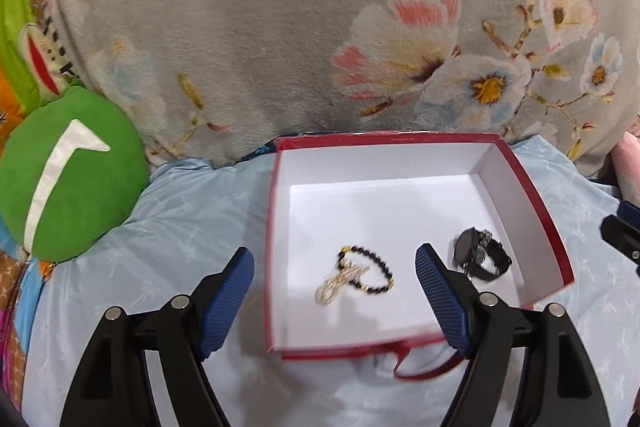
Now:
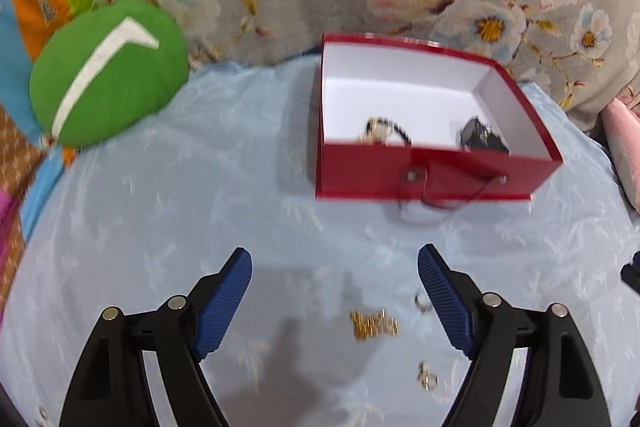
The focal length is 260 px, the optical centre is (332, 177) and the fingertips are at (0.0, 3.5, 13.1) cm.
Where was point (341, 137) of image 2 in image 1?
[307, 279]
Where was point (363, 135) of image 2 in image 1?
[333, 278]
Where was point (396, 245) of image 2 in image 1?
[368, 408]
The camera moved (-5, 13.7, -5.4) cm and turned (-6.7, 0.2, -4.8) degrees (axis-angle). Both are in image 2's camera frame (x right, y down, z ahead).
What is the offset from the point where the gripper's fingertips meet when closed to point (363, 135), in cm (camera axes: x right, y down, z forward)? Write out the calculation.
Match in image 1: (333, 278)
Lens distortion: small
Without the rotation = (333, 278) rotated by (6.7, -0.2, 4.8) degrees = (325, 244)
Disparity in y = 244 - 135 = 109 px
Pixels from centre = 244 - 177 = 67 px
Depth = (focal length * move down - pixels from centre * move ahead) / disparity = (260 * 13.7 - 67 * (-5.4)) / 109 = (3562 - (-361.8)) / 109 = 3923.8 / 109 = 36.0 cm
Right of the camera = (x - centre x) * depth / focal length = (363 - 332) * 36.0 / 260 = 4.3 cm
Down from the camera = (y - centre y) * depth / focal length = (135 - 177) * 36.0 / 260 = -5.8 cm
From the fingertips = (right, down, depth) - fingertips = (4.3, -5.8, 36.0) - (0.0, 3.5, 13.1) = (4.3, -9.3, 22.9) cm
Would the fingertips close on that exact spot? no
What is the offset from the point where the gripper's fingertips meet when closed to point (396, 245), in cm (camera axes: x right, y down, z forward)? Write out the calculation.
Match in image 1: (368, 408)
Lens distortion: too large to triangulate
Depth: about 26.0 cm
Right of the camera: about 6.7 cm
Down from the camera: about 7.1 cm
From the fingertips = (right, down, depth) - fingertips = (6.7, 7.1, 26.0) - (0.0, 3.5, 13.1) = (6.7, 3.6, 12.9) cm
Would the fingertips close on that exact spot? no
